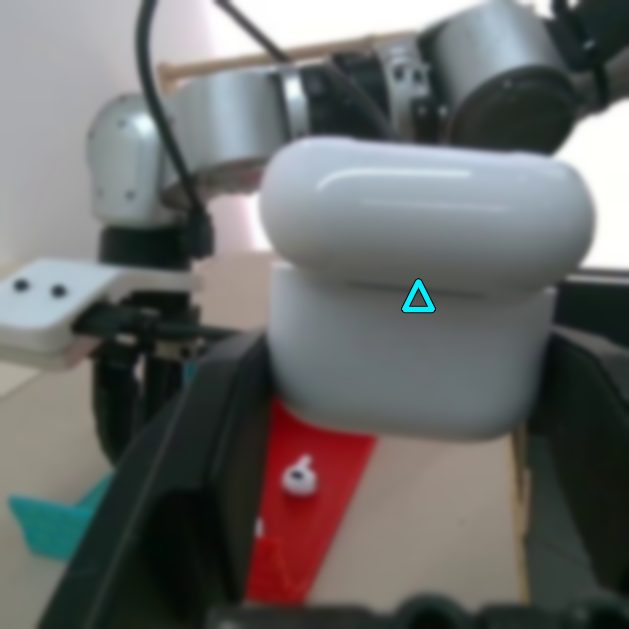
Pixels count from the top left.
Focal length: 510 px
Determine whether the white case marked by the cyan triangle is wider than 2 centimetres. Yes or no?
yes

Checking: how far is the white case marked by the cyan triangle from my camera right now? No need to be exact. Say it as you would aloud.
eight centimetres

